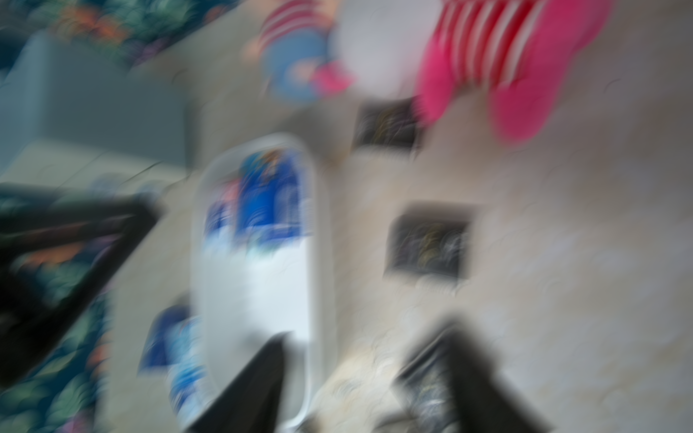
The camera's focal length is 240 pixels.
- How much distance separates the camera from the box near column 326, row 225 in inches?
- 9.4 inches
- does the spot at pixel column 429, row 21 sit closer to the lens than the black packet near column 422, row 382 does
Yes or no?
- Yes
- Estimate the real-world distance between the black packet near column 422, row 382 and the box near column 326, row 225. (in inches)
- 5.8 inches
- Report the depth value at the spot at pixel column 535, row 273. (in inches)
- 7.2 inches
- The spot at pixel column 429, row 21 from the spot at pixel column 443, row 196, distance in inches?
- 4.9 inches
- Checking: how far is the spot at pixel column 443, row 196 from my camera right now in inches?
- 8.6 inches
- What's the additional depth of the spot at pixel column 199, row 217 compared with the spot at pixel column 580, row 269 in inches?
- 4.0 inches
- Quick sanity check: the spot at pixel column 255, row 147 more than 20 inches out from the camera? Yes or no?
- No
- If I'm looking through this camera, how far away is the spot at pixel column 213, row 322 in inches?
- 10.8 inches
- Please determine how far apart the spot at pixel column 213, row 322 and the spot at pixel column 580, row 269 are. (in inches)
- 13.6 inches
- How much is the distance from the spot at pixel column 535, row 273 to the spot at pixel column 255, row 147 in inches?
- 10.5 inches
